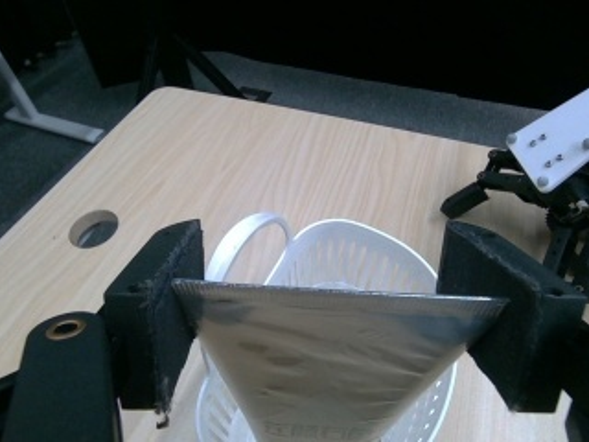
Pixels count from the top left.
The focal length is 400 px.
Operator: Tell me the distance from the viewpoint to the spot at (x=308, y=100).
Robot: 150.3 cm
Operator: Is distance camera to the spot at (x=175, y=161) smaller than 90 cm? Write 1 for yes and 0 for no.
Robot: 1
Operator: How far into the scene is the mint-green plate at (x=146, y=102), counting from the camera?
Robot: I don't see a mint-green plate.
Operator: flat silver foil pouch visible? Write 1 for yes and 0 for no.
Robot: 1
